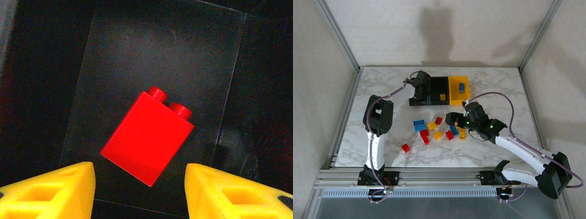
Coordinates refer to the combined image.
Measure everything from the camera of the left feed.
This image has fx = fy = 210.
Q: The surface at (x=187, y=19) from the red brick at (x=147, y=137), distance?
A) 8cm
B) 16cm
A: A
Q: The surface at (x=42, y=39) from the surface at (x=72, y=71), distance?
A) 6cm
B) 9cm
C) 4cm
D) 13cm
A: C
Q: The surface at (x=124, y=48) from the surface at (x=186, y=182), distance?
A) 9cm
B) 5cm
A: A
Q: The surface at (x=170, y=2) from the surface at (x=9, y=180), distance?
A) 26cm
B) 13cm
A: B
